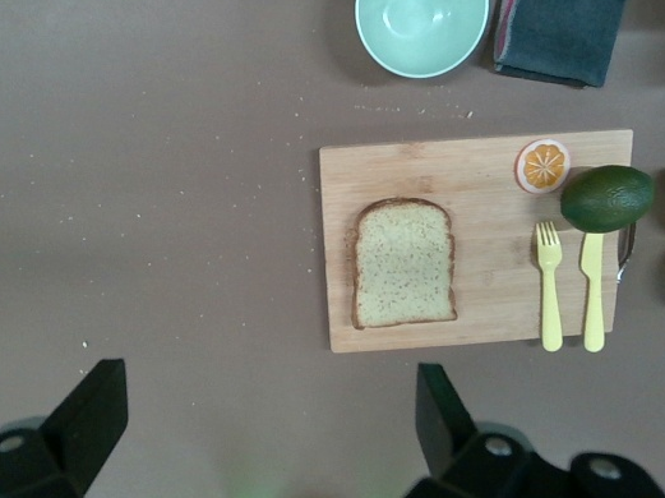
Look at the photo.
Can I get the width of the orange slice?
A. 0.111m
B. 0.058m
-> B.
What distance separates the dark folded cloth at x=569, y=1 from the pale green bowl at x=420, y=4?
A. 1.325m
B. 0.634m
C. 0.146m
D. 0.304m
-> C.
Checking: how far is the avocado from my camera right now?
A. 0.468m
B. 0.260m
-> A.
